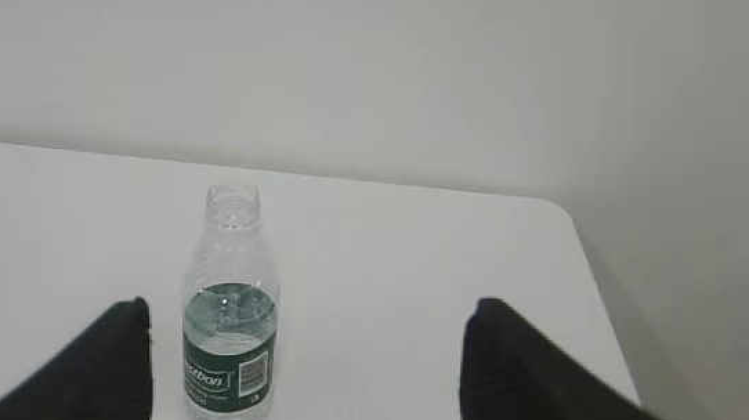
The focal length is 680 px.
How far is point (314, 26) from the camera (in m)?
0.618
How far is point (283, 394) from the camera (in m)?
0.474
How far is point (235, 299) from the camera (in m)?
0.389
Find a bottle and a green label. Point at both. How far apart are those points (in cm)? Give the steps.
Bottle: at (231, 282), depth ~ 38.5 cm
Green label: at (225, 383), depth ~ 41.1 cm
Difference across the image ~ 6.5 cm
Depth difference = 41.1 - 38.5 = 2.6 cm
Distance = sqrt(difference across the image**2 + depth difference**2) = sqrt(6.5**2 + 2.6**2) = 7.0 cm
